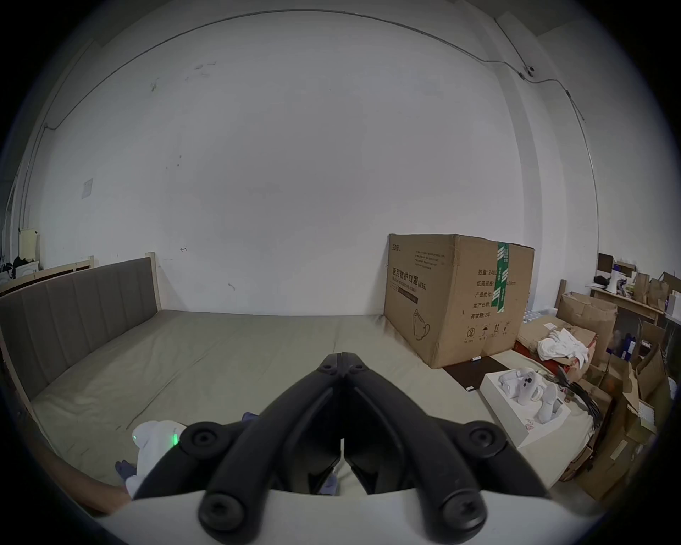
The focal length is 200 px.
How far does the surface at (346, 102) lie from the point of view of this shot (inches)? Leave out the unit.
37.8

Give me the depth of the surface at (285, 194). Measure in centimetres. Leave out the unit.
102.5

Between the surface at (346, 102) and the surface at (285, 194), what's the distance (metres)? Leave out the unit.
0.717

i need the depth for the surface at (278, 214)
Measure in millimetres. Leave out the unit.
1039

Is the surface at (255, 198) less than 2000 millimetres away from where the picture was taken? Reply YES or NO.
YES

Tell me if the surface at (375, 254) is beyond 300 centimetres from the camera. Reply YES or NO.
NO

